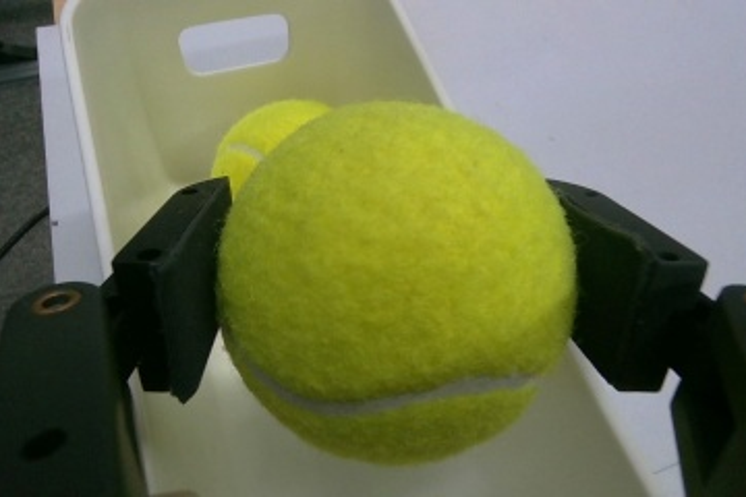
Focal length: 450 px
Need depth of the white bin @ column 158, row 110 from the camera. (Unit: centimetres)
17.9 cm
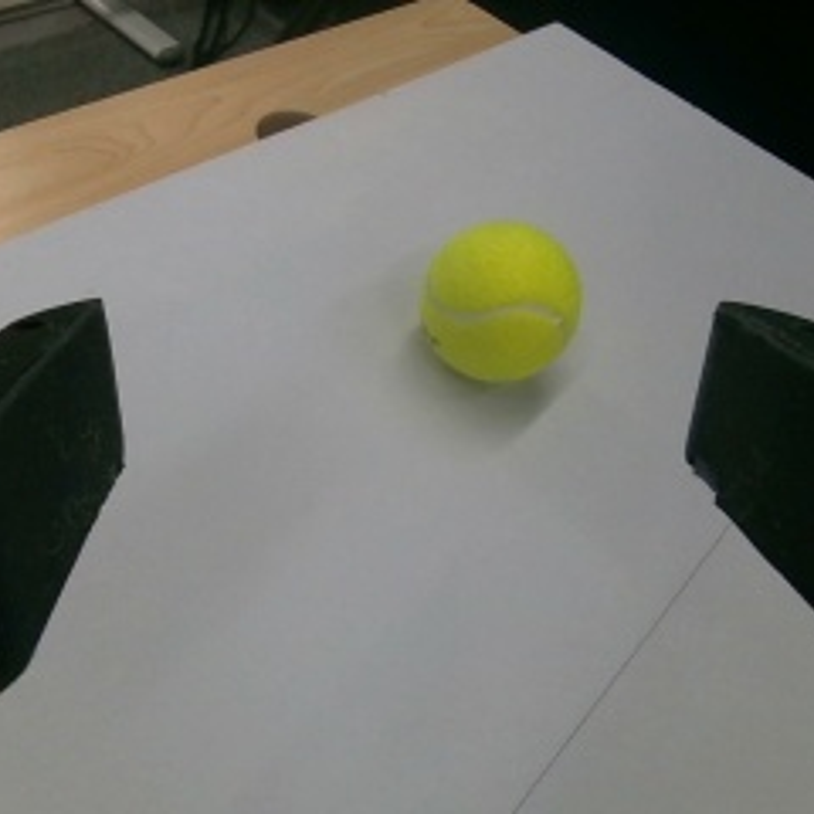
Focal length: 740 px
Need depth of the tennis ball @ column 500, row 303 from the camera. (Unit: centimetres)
27.8 cm
